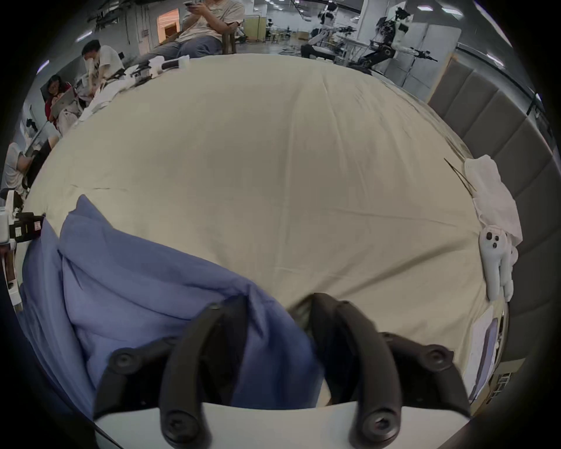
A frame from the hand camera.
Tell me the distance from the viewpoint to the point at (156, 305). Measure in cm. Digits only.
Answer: 9.3
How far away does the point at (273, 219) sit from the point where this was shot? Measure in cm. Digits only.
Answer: 12.0
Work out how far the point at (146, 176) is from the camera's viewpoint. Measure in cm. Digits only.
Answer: 12.6
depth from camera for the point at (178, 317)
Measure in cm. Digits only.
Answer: 9.3
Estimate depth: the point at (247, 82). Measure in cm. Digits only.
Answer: 23.3
